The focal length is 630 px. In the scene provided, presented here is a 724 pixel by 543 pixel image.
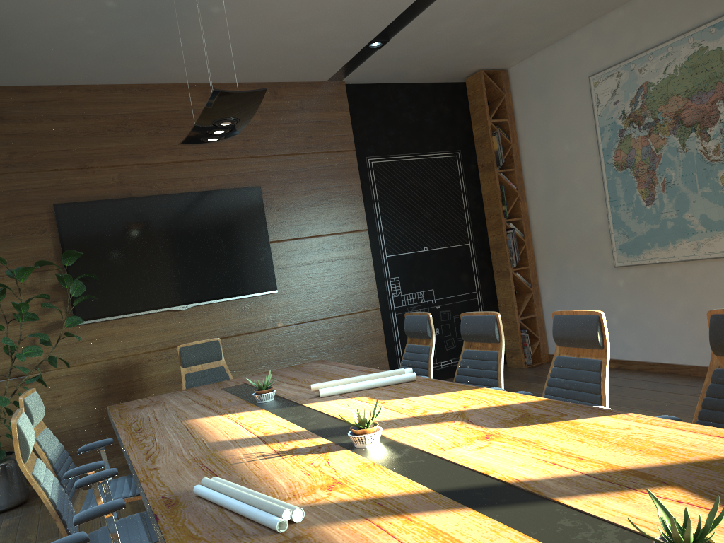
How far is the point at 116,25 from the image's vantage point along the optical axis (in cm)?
492

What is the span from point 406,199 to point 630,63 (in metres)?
2.80

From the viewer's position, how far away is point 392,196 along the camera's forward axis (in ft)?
25.0

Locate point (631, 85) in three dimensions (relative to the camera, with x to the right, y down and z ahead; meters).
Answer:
(2.69, -2.14, 6.24)

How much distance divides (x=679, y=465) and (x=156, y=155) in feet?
18.9

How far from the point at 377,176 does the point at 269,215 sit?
1.50 meters

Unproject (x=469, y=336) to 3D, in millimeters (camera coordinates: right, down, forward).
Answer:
(736, 245, 4302)

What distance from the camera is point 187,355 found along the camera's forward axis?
5.52m

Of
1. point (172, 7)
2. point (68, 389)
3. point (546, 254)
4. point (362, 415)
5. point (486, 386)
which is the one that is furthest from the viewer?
point (546, 254)

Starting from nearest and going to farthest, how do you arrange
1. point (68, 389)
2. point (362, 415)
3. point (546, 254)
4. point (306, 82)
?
point (362, 415)
point (68, 389)
point (306, 82)
point (546, 254)

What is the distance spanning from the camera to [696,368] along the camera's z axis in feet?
20.0

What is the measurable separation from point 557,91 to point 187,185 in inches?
168

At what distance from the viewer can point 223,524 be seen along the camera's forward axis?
1979 millimetres

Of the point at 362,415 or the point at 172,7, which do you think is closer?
the point at 362,415

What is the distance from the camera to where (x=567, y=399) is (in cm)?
345

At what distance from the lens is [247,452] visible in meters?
2.81

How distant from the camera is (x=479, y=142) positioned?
785 centimetres

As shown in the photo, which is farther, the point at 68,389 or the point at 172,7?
the point at 68,389

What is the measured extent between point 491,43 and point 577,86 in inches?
42.0

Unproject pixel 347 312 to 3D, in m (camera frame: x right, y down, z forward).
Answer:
(-0.17, 0.13, 7.21)

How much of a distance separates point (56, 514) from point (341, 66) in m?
5.38

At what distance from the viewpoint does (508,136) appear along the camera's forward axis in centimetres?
778

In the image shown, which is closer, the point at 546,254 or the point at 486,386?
the point at 486,386
